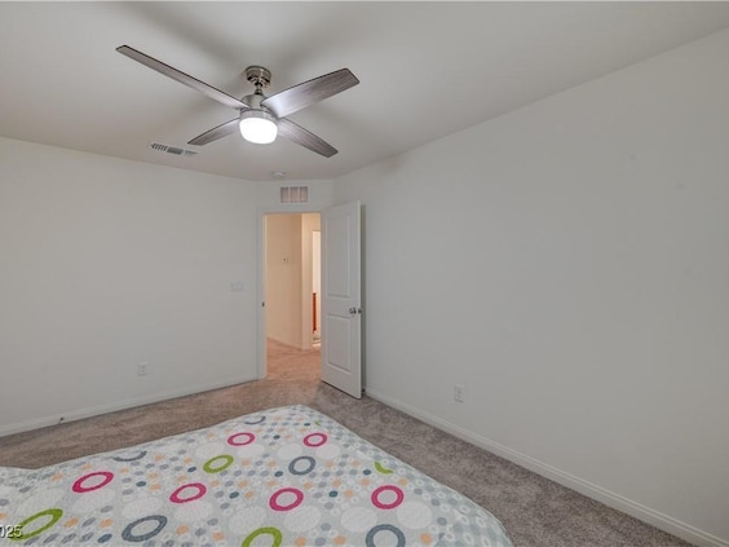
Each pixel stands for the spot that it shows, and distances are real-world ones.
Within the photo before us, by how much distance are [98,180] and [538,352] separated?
13.1 feet

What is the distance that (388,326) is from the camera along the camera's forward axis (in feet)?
11.4

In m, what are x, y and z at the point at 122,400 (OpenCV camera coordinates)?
(-2.35, 1.23, 3.34)

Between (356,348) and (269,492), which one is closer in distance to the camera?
(269,492)

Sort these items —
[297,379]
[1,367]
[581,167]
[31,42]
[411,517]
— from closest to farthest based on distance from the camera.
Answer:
[411,517] → [31,42] → [581,167] → [1,367] → [297,379]

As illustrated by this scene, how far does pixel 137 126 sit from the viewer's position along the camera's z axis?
2558 mm

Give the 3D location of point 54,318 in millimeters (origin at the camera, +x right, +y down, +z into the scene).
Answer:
(-2709, 395, 3010)

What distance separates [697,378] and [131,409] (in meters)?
4.31

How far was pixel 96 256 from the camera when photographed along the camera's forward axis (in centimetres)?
320

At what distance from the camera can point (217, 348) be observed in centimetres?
393

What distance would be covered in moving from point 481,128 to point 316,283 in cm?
431

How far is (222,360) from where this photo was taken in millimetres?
3965

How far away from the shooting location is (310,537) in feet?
3.37

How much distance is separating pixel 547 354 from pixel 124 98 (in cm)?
316

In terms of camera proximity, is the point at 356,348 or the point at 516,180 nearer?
the point at 516,180

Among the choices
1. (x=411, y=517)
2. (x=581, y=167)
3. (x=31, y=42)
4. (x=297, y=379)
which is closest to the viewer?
(x=411, y=517)

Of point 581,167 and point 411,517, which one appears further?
point 581,167

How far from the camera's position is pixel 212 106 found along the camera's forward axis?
227 centimetres

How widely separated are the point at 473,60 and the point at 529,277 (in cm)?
138

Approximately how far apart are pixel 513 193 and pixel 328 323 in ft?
8.13

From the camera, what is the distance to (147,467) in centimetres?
136

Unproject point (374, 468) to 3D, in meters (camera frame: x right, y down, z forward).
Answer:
(0.04, 0.76, 1.35)

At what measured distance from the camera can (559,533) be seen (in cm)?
179
